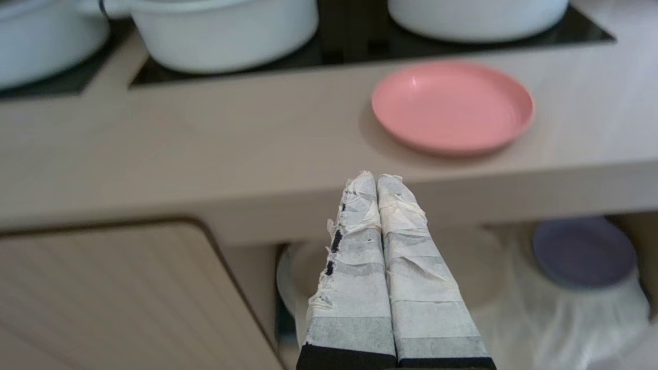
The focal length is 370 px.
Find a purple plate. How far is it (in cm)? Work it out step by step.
Pixel: (583, 248)
Edge pixels: (536, 257), (634, 250)
Size in the image = sqrt((634 - 536)^2 + (257 - 250)^2) = 98 px
True size ≈ 19.7 cm
Depth = focal length * true size / size in the image = 370 * 19.7 / 98 = 74.4 cm
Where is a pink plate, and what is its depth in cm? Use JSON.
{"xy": [451, 106], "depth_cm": 50.0}
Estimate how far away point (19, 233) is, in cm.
46.5
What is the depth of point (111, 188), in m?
0.45
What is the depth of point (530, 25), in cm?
58.8
